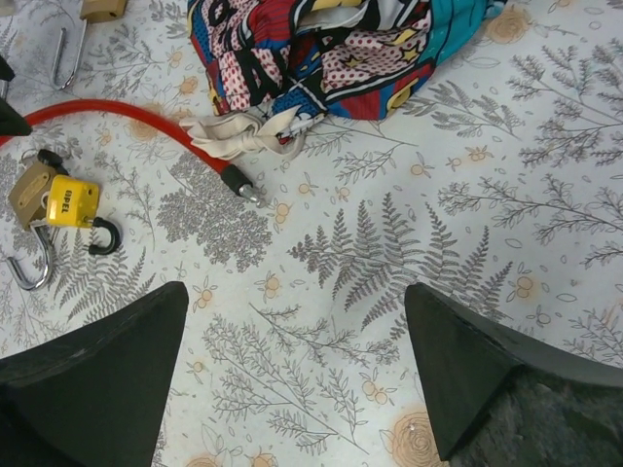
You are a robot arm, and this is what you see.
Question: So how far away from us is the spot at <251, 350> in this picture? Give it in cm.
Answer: ~32.7 cm.

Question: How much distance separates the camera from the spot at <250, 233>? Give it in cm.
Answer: ~34.7 cm.

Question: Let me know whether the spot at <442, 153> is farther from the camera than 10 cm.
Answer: Yes.

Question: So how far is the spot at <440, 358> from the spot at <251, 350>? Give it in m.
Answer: ~0.236 m.

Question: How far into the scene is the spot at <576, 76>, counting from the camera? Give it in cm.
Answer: ~28.9 cm.

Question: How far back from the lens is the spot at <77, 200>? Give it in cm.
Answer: ~38.6 cm.

